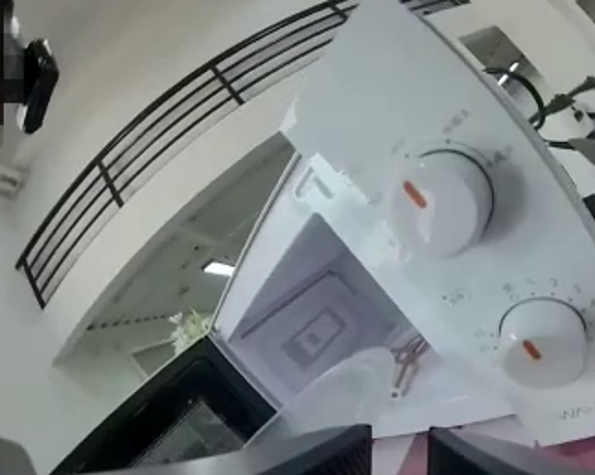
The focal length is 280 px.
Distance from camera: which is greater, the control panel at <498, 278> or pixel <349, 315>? Pixel <349, 315>.
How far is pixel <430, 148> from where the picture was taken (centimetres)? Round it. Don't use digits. Ten centimetres.
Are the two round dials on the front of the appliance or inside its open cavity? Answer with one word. Front
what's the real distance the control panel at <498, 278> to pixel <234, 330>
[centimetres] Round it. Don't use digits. Thirty-four centimetres.
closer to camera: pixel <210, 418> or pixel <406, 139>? Pixel <406, 139>.
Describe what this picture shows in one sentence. A tilted view of a white microwave with its door open and two round dials on its front, in a bright room with a black-railed balcony above.
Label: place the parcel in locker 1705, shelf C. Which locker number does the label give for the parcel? The label says locker 1705.
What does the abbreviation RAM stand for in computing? Random access memory
